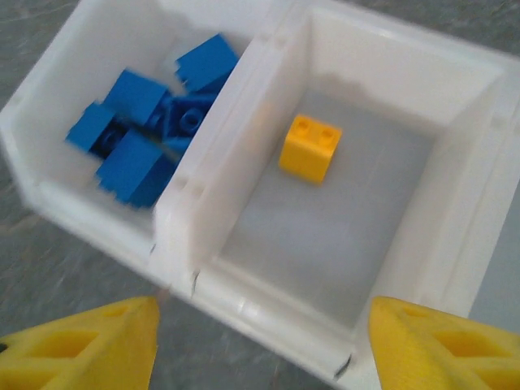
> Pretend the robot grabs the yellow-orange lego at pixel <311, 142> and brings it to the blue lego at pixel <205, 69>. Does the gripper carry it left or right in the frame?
Left.
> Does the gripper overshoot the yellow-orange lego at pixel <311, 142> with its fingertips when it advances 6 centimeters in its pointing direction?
No.
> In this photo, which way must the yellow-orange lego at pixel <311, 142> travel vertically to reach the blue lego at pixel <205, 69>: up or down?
Up.
